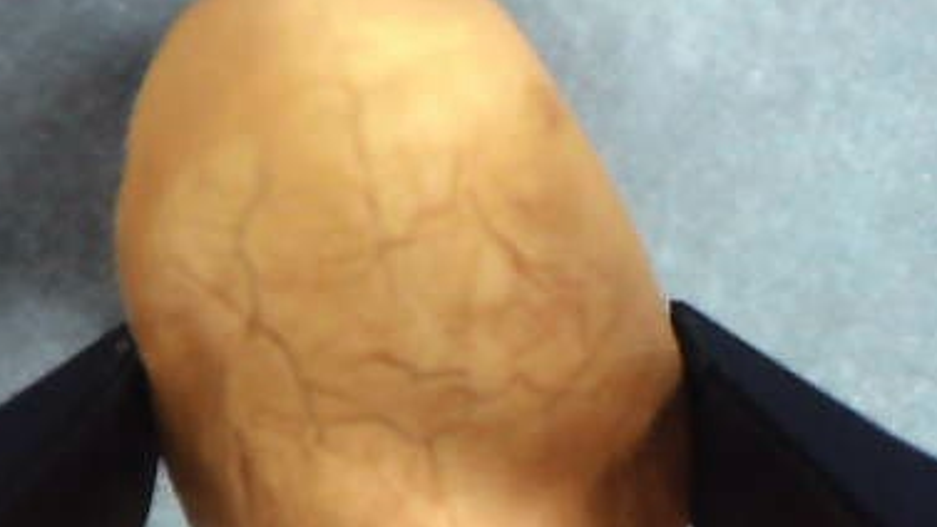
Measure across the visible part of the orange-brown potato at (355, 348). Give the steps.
Actual size ≈ 5.1 cm
Edge pixels: (156, 404), (649, 267)
Size in pixels = √((649 − 156)² + (404 − 267)²) = 512 px
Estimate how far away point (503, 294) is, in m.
0.103
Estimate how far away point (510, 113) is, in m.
0.110
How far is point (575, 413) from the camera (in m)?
0.103
